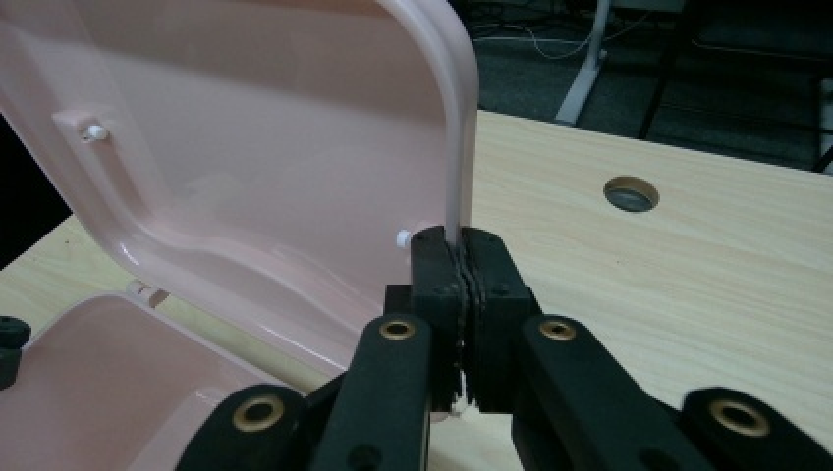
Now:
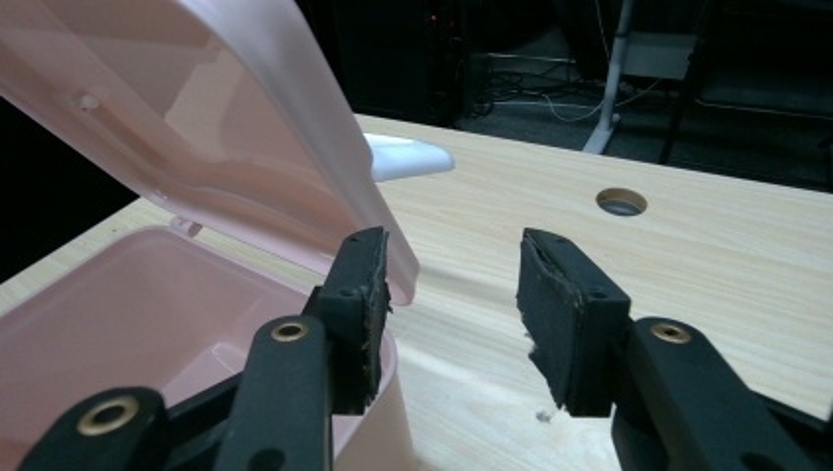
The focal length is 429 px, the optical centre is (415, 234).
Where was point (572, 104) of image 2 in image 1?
[557, 40]
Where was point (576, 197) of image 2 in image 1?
[582, 188]
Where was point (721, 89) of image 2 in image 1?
[720, 28]
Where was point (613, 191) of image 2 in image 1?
[622, 179]
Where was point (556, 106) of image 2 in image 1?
[540, 42]
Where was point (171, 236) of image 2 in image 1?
[131, 305]
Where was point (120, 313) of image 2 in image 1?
[82, 390]
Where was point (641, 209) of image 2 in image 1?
[652, 202]
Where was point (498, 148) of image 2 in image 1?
[493, 126]
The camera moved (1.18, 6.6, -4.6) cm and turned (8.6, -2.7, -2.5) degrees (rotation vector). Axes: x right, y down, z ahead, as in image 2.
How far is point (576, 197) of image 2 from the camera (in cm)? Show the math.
Match in image 1: (582, 188)
Lens distortion: small
Corrected for the turn = (582, 188) rotated by (-8.6, 2.7, 2.5) degrees = (606, 260)
Disparity in y = 260 − 197 = 63 px
Pixels from centre = 260 − 234 = 26 px
Depth = (focal length × move down − pixels from centre × move ahead) ÷ disparity = (429 × 6.6 − 26 × (-4.6)) ÷ 63 = (2831.4 − (-119.6)) ÷ 63 = 2951 ÷ 63 = 46.8 cm
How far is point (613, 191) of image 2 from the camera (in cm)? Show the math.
Match in image 1: (622, 179)
Lens distortion: small
Corrected for the turn = (622, 179) rotated by (-8.6, 2.7, 2.5) degrees = (647, 253)
Disparity in y = 253 − 191 = 62 px
Pixels from centre = 253 − 234 = 19 px
Depth = (focal length × move down − pixels from centre × move ahead) ÷ disparity = (429 × 6.6 − 19 × (-4.6)) ÷ 62 = (2831.4 − (-87.4)) ÷ 62 = 2918.8 ÷ 62 = 47.1 cm
